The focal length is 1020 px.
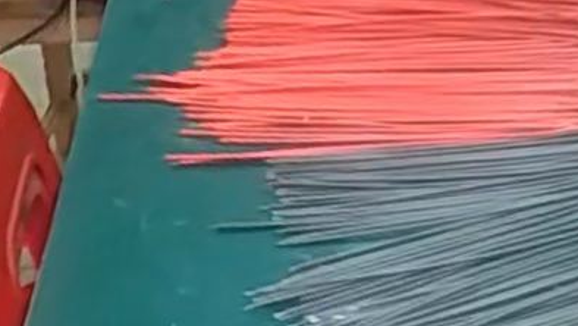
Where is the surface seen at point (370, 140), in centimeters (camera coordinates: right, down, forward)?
(3.0, -0.8, 36.9)

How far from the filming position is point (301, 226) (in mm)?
329

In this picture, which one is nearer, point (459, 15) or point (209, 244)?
point (209, 244)

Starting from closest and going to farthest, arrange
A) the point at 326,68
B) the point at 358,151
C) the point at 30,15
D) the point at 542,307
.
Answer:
the point at 542,307
the point at 358,151
the point at 326,68
the point at 30,15

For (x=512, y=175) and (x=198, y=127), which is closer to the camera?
(x=512, y=175)

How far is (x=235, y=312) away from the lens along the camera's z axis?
297 millimetres

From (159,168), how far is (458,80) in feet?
0.402

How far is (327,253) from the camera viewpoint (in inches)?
12.44

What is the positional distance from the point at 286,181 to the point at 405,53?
93 mm

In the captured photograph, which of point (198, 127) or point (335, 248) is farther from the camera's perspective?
point (198, 127)

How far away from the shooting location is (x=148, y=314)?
0.297 metres

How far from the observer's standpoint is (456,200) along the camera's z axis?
0.329 metres

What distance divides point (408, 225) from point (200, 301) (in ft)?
0.232

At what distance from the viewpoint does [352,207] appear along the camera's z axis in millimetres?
330

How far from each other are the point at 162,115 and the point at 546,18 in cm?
16.0

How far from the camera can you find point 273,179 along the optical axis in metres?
0.351

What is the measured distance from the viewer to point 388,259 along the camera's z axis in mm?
309

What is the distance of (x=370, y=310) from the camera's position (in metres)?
0.286

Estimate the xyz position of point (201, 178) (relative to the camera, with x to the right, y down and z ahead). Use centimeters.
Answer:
(-3.1, 0.5, 35.7)

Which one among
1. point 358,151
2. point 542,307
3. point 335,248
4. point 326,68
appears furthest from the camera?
point 326,68

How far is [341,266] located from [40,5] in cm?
94.7

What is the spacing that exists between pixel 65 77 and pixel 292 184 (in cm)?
131.4

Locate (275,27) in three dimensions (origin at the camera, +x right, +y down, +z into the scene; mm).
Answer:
(-6, -57, 431)
